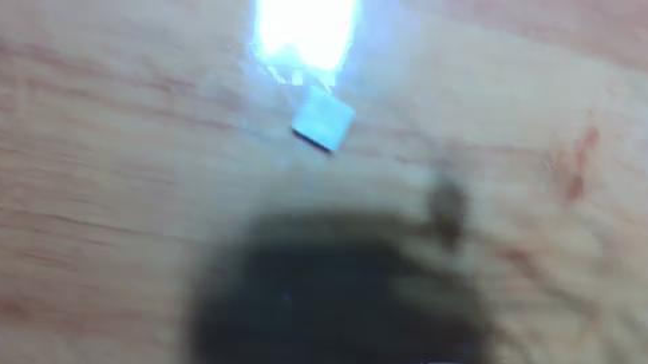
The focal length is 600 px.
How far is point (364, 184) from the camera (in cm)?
41.1
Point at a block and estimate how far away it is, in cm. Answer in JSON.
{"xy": [323, 119], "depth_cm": 39.2}
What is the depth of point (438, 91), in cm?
40.0
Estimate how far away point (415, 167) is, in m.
0.41
